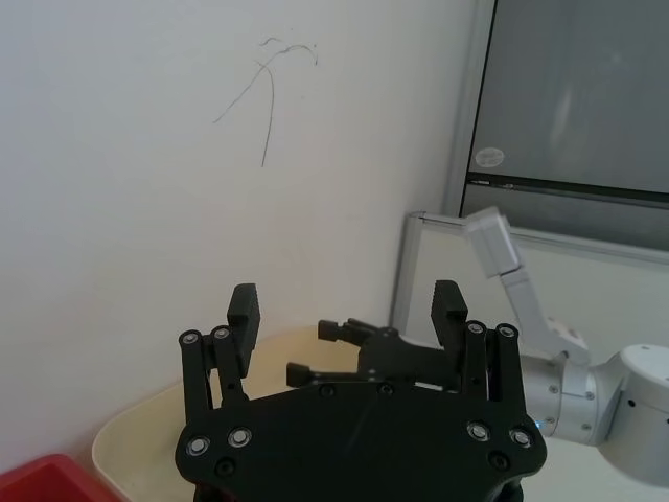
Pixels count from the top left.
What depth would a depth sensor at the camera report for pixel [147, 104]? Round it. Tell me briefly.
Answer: Approximately 33cm.
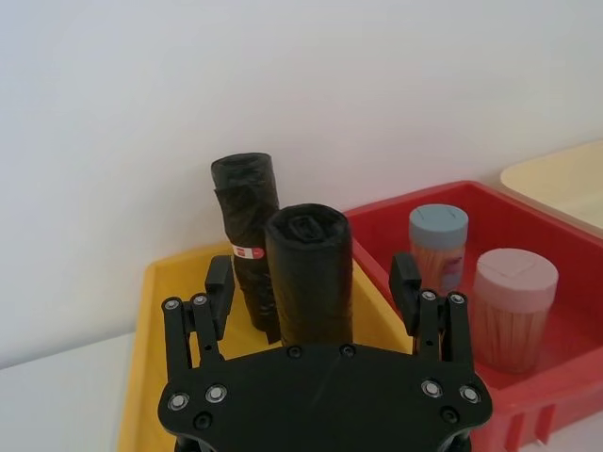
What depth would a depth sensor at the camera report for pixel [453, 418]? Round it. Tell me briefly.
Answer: Approximately 10cm.
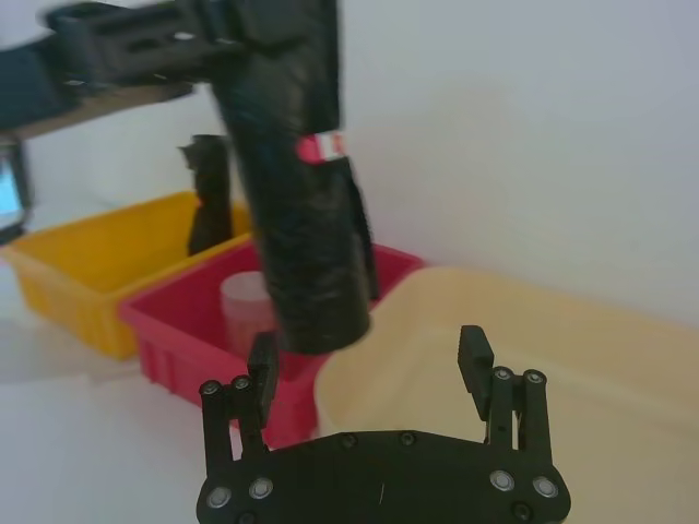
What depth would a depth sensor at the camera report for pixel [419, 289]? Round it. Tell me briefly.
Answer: Approximately 42cm.
